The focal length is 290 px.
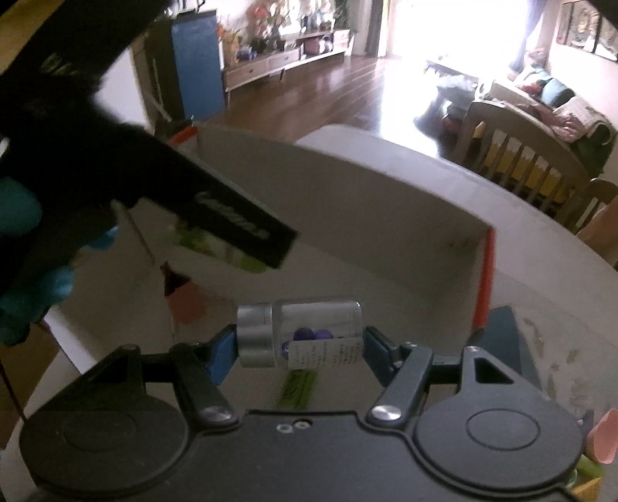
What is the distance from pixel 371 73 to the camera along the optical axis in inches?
116.43

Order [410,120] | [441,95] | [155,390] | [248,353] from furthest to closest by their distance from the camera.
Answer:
[410,120], [441,95], [155,390], [248,353]

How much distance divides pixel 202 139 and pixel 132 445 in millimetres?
279

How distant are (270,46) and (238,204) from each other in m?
3.000

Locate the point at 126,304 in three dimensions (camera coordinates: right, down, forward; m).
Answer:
(-0.179, 0.040, 0.250)

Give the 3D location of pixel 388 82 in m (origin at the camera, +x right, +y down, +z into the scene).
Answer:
(0.981, -2.137, 2.767)

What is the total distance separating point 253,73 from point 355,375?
2691mm

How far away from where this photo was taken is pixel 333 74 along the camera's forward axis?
2827 millimetres

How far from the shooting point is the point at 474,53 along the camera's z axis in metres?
2.791

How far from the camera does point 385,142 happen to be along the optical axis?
0.440m

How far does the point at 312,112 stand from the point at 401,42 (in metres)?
2.938

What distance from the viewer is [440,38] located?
2910mm

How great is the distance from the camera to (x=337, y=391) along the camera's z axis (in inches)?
8.39

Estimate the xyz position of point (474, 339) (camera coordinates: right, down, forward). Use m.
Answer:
(0.096, 0.042, 0.139)

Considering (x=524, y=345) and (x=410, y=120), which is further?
(x=410, y=120)

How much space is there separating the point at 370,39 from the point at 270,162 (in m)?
4.753

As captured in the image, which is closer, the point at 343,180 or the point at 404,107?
the point at 343,180

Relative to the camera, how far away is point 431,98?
2.524 meters

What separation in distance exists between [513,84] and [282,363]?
3572mm

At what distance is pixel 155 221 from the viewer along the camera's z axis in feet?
0.821

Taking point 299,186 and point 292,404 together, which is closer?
point 292,404

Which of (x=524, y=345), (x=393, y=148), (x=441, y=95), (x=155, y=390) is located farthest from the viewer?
(x=441, y=95)

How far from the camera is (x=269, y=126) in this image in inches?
77.44
